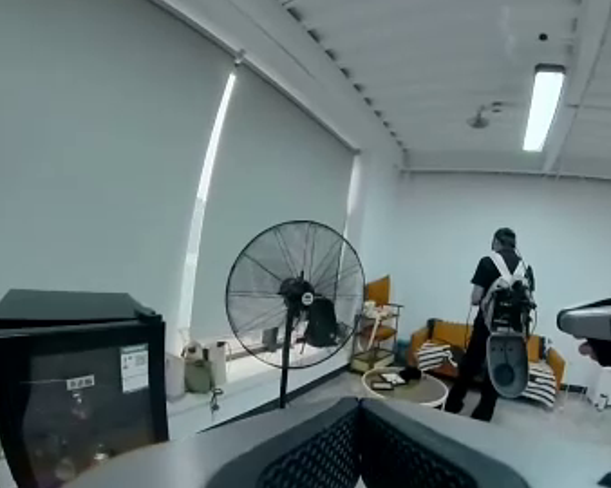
The range from the camera to pixel [557, 214] is 2.45 m.
Seen from the camera, of pixel [152, 306] and pixel [494, 150] the further one is pixel [494, 150].
From the lens, pixel [420, 329] is about 3.16 m away.
Pixel [445, 129] lies at roughly 2.75 m from the camera.
In terms of distance to the camera, between pixel [140, 71] and pixel [501, 203] the larger belongs to pixel [501, 203].
